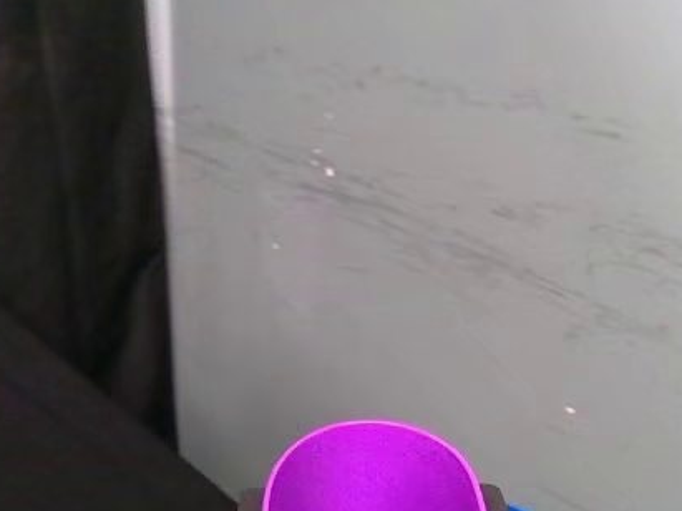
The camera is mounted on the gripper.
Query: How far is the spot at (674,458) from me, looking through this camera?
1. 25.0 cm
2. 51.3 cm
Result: 2
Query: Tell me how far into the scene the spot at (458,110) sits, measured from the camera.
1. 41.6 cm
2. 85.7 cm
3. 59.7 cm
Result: 3
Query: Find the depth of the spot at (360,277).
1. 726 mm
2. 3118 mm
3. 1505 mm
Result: 1
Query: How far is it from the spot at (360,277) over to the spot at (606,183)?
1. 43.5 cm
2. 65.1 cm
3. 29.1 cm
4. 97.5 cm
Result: 3
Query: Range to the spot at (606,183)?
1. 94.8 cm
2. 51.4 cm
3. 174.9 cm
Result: 2
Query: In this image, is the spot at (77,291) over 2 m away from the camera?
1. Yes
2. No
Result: 2
